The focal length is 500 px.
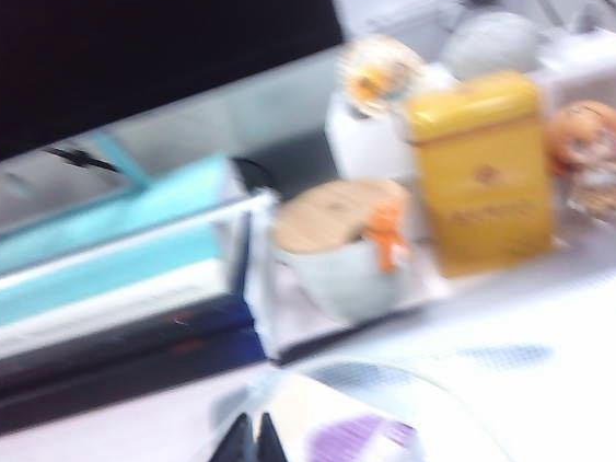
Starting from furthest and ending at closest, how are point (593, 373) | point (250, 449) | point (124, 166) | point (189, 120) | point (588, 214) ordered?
point (189, 120)
point (124, 166)
point (588, 214)
point (593, 373)
point (250, 449)

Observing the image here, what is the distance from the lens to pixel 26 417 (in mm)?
381

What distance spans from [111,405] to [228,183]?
0.208m

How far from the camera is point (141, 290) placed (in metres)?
0.380

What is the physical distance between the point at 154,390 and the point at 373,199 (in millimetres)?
215

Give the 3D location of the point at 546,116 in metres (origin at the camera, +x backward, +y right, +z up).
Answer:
(-0.376, 0.179, 0.086)

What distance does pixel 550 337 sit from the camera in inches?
10.61

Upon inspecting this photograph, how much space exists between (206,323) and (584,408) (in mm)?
244

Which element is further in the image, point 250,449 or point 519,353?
point 519,353

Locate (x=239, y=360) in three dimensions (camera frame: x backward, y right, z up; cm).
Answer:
(-36.5, -5.1, -9.5)

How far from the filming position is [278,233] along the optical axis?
1.214 ft

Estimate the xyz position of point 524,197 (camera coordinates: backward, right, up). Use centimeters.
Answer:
(-35.2, 15.2, 2.4)

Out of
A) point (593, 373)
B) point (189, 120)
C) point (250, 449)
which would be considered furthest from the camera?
point (189, 120)

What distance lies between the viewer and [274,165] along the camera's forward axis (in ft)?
1.913

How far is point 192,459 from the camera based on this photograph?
0.311 metres

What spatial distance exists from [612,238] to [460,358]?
5.97 inches

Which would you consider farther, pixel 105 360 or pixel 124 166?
pixel 124 166

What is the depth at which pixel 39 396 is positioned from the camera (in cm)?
37.5

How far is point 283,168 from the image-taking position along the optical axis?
23.02 inches

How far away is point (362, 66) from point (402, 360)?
8.97 inches

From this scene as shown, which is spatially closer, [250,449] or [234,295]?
[250,449]

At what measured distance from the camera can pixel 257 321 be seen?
0.364 metres

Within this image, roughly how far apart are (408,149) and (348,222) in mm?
97
